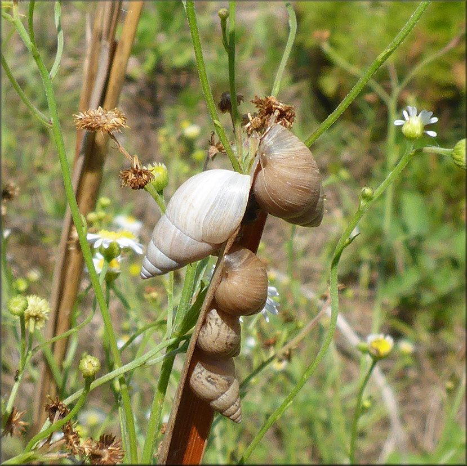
The striped snail shell at (196,220) — how long is it (centimeters)? Tell me briefly. Answer: That's around 2.5 cm.
Between the green stem at (333,300) and the dried reed stalk at (185,399), how far is it (centimeters)? Tell me briefly. Answer: The distance is about 3.3 cm.
How wide is the striped snail shell at (196,220) from the gripper's point of view (centimeters)? Tell me briefly. Answer: I'd put it at 1.2 cm.
Would you mind estimating how wide the dried reed stalk at (185,399) is (centimeters)? Tell me briefly. Answer: Around 0.9 cm, I'd say.
Planning a pinch grasp on the brown snail shell at (288,179): how wide is it (centimeters)? Tell me briefly. Answer: I'd put it at 1.2 cm.
